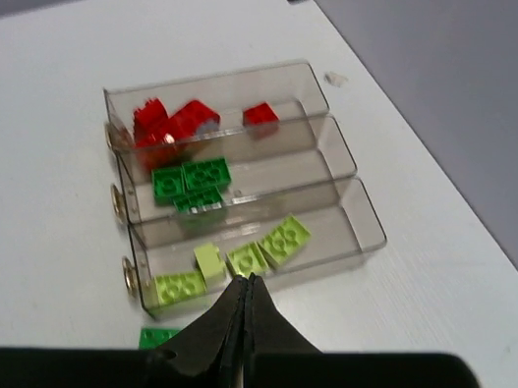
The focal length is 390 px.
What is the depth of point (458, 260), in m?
0.419
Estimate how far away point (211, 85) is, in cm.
42.8
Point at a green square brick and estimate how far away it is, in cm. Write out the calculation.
Pixel: (167, 179)
Endpoints: (154, 187), (184, 183)
Span in pixels = sqrt((184 - 154)^2 + (187 - 183)^2) = 30 px
Actual span: about 3.2 cm
Depth = focal length * actual span / span in pixels = 390 * 3.2 / 30 = 41.6 cm
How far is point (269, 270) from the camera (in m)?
0.392
